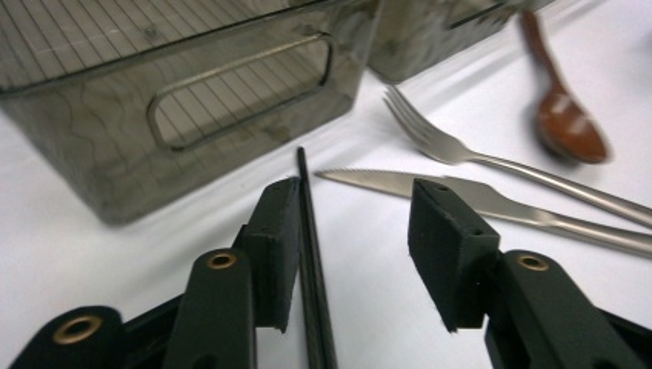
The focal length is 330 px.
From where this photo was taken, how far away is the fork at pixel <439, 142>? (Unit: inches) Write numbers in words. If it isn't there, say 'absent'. Eight inches.
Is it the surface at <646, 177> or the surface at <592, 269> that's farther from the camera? The surface at <646, 177>.
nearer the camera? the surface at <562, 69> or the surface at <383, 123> The surface at <383, 123>.
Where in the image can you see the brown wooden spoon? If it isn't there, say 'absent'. <568, 116>
